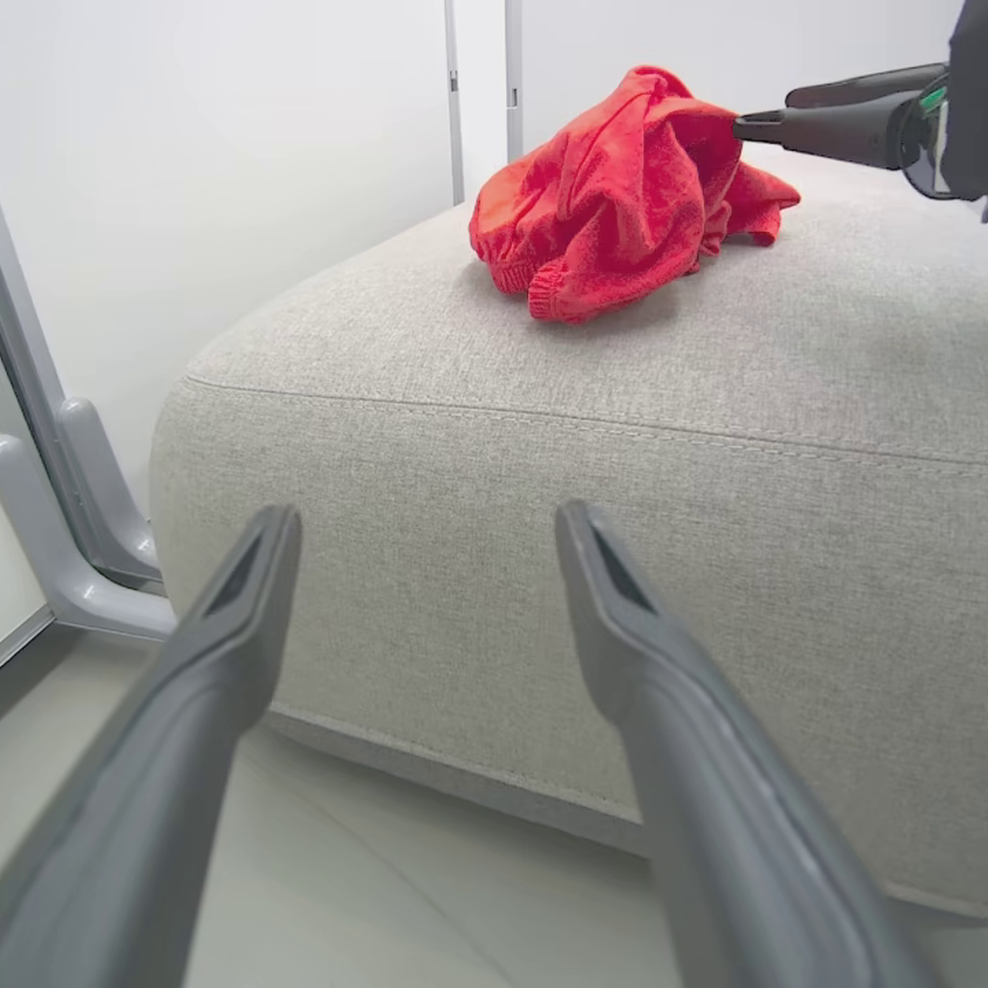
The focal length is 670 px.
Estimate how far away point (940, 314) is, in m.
0.299
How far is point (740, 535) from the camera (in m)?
0.268
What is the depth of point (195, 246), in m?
0.742
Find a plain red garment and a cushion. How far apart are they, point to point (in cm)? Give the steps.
Plain red garment: at (627, 201), depth ≈ 27.9 cm
Cushion: at (914, 475), depth ≈ 24.8 cm
Gap across the image ≈ 15.2 cm
Depth gap = 27.9 - 24.8 = 3.1 cm
Total distance = √(gap across the image² + depth gap²) = √(15.2² + 3.1²) = 15.5 cm
